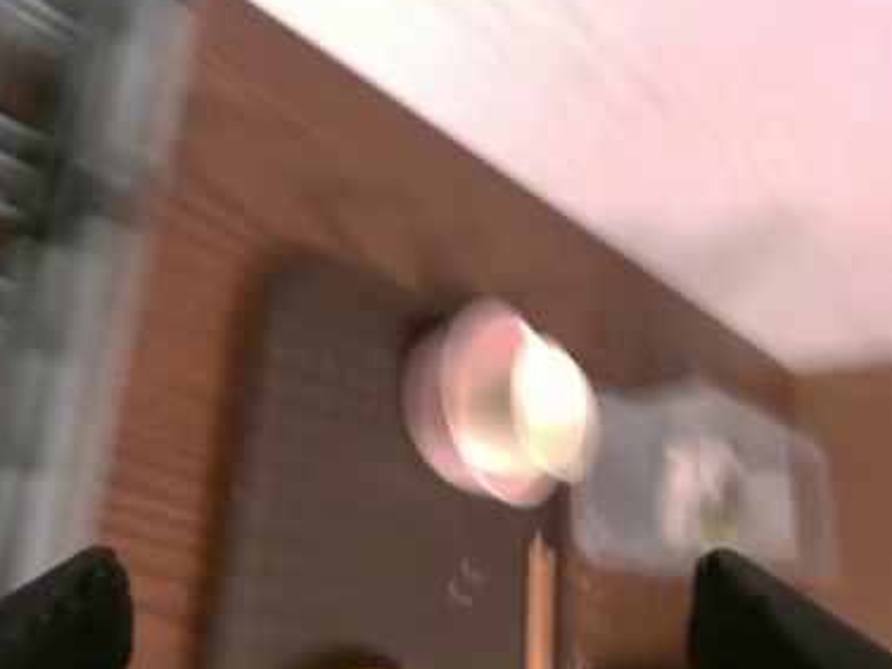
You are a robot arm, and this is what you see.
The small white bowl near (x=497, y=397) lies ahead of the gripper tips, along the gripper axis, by 12 inches.
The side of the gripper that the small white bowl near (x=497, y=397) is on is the right.
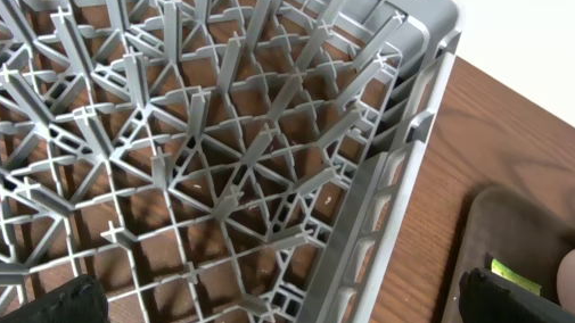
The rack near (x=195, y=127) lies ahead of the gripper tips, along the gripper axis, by 9 inches.
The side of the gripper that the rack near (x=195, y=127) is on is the left.
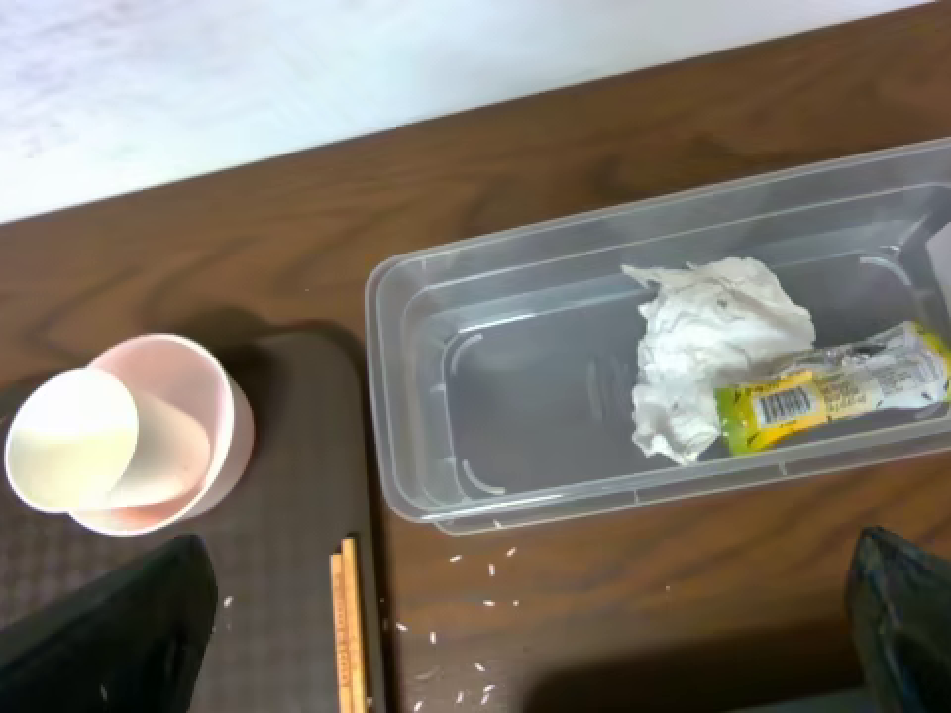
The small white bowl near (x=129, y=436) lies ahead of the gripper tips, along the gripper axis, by 8 inches.
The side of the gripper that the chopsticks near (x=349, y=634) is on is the left.
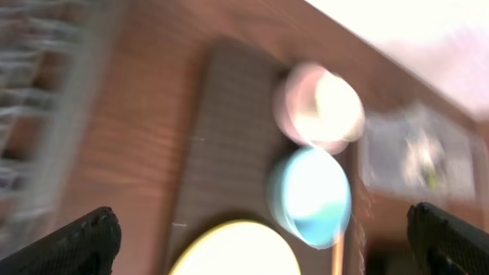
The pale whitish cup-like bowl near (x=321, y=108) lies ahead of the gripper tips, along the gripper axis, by 10 inches.
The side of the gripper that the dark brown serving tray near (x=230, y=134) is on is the left.
